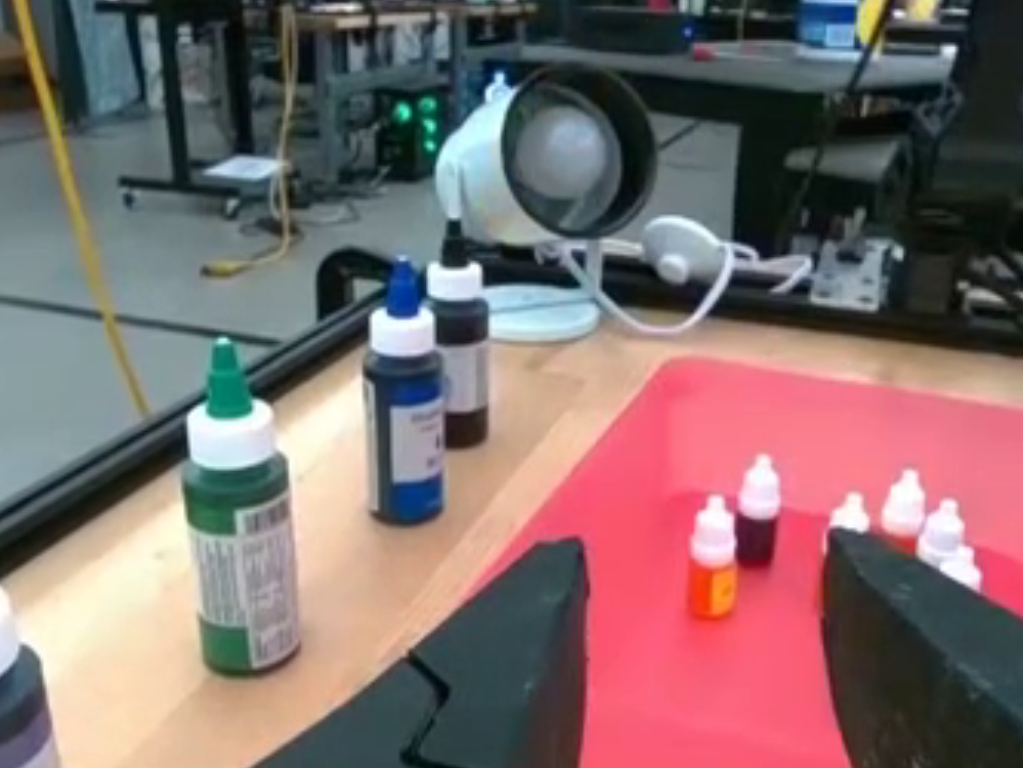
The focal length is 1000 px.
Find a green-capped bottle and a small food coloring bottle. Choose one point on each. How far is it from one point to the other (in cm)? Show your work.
Green-capped bottle: at (238, 468), depth ≈ 31.9 cm
Small food coloring bottle: at (714, 572), depth ≈ 37.9 cm
Difference across the image ≈ 16.6 cm
Depth difference = 37.9 − 31.9 = 6.0 cm
Distance = √(difference across the image² + depth difference²) = √(16.6² + 6.0²) = 17.7 cm
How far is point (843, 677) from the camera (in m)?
0.098
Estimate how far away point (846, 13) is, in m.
1.192
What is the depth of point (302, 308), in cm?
290.5
